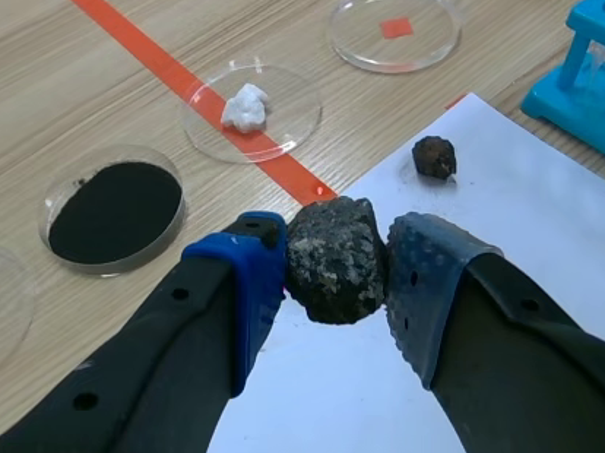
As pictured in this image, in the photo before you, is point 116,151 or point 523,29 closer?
point 116,151

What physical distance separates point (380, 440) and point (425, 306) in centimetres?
16.0

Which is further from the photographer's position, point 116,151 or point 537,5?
point 537,5

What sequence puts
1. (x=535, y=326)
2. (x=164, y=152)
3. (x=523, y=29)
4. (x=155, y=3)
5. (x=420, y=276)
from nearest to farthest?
(x=535, y=326), (x=420, y=276), (x=164, y=152), (x=523, y=29), (x=155, y=3)

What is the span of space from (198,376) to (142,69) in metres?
0.36

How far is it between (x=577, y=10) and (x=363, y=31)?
0.15 metres

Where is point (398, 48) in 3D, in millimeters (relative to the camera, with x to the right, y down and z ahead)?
(66, -124, 405)

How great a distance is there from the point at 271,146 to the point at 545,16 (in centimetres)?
22.1

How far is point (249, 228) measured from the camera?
131mm

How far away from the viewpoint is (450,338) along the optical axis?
11.5 centimetres

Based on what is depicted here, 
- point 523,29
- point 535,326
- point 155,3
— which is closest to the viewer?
point 535,326

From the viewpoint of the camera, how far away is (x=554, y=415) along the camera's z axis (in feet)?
0.28

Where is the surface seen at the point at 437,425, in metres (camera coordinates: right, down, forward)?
(0.061, 0.090, 0.260)

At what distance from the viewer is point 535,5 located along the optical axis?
42.2cm

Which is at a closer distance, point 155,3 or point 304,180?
point 304,180

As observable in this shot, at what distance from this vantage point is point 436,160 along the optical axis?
0.33 m

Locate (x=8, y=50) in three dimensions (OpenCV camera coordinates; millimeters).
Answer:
(-231, -138, 438)

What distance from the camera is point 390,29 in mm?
418

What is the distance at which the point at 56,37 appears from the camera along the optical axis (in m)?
0.44

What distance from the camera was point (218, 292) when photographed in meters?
0.10

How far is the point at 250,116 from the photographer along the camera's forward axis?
1.192 feet

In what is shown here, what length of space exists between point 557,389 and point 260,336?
6.6 cm

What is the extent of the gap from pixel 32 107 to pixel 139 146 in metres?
0.10
